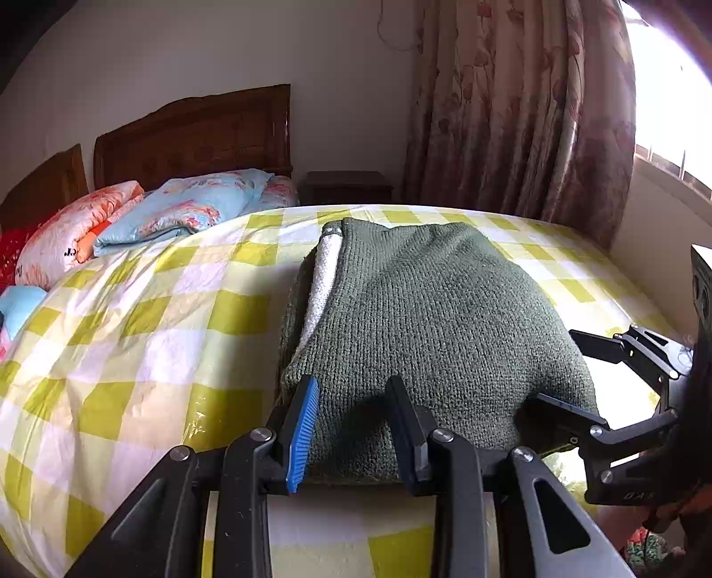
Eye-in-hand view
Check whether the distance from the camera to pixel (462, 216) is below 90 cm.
Yes.
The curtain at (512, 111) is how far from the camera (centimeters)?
About 59.6 cm.
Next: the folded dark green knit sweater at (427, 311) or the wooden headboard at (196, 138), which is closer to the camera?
The folded dark green knit sweater.
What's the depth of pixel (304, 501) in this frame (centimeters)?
About 12.3 cm.
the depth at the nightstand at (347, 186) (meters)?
About 1.397 m.
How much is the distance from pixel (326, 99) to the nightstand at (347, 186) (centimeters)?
About 61.8 cm.
